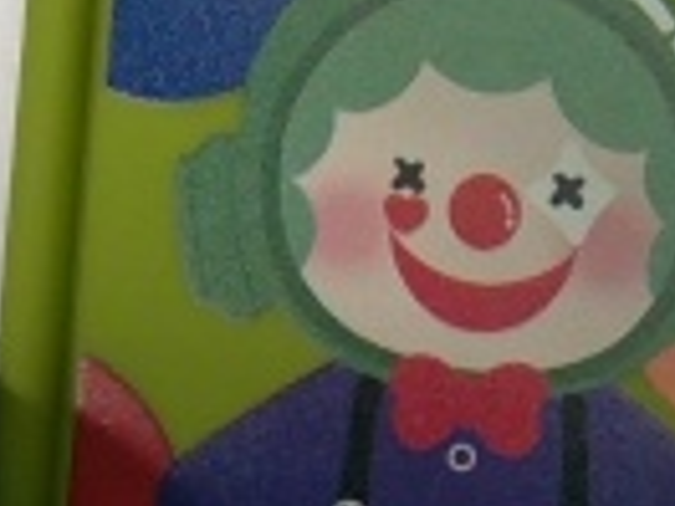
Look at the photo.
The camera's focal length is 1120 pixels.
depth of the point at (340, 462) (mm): 79
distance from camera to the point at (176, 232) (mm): 81
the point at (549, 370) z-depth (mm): 80
